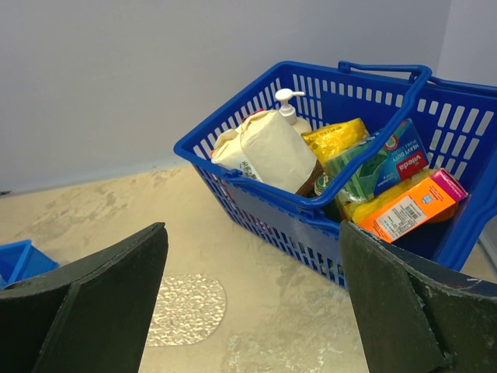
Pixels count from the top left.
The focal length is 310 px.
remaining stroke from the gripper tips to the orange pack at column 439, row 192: 14.4 cm
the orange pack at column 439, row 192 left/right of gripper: right
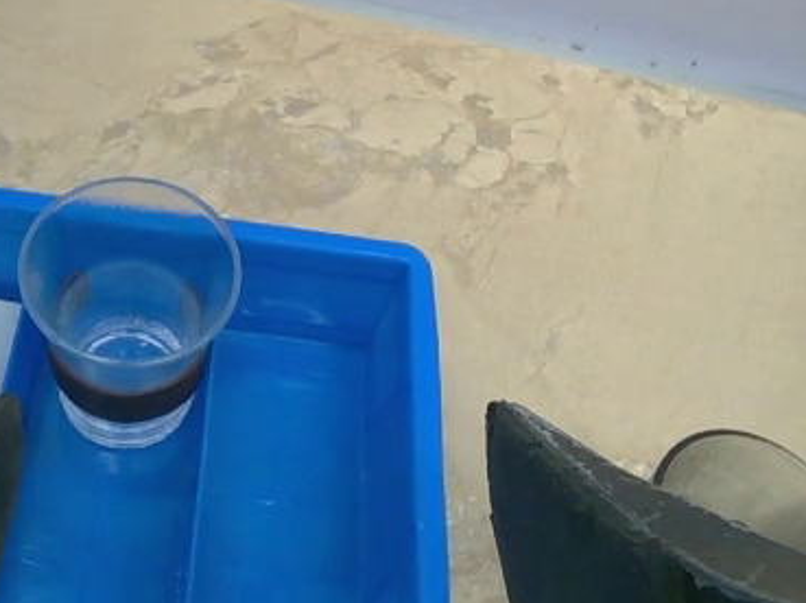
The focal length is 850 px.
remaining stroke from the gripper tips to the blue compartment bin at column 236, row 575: 7.3 cm
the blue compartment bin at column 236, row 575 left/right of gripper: left
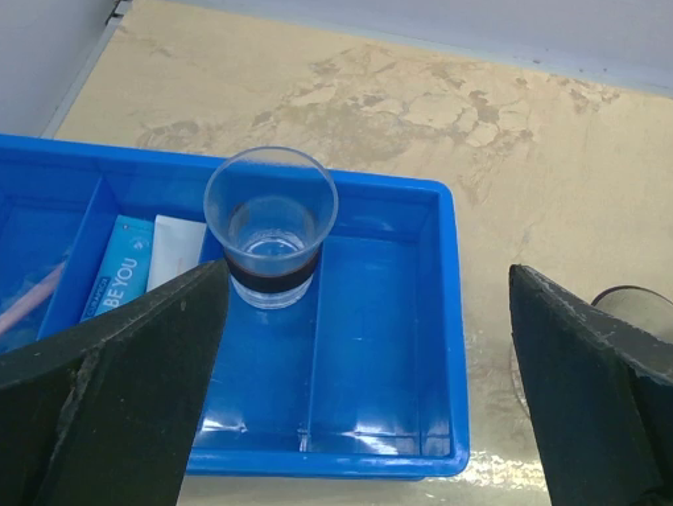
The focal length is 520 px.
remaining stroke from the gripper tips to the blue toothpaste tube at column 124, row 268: 12.6 cm
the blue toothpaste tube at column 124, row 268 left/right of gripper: left
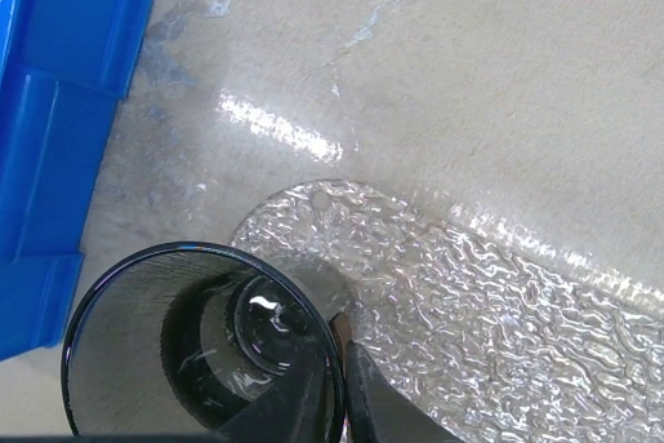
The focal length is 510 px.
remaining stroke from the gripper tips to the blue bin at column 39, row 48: 10.2 cm
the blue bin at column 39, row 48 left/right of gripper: left
